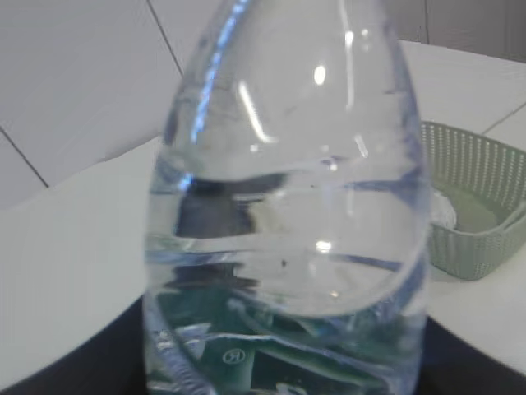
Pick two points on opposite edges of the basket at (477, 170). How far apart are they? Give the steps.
Physical span ≈ 18.5 cm
Edge pixels: (473, 133), (473, 279)
Span in pixels = 279 - 133 = 146 px
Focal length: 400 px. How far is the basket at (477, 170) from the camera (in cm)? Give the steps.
Depth = focal length × physical span / span in pixels = 400 × 18.5 / 146 = 50.7 cm
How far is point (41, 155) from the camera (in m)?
0.893
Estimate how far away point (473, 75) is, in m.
0.797
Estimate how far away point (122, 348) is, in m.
0.075
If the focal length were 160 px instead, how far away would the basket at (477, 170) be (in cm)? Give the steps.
Depth = focal length × physical span / span in pixels = 160 × 18.5 / 146 = 20.3 cm
